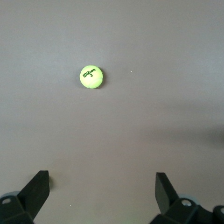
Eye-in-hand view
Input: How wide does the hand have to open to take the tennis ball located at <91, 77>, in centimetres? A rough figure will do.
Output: 7
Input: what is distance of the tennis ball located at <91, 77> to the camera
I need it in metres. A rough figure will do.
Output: 0.52
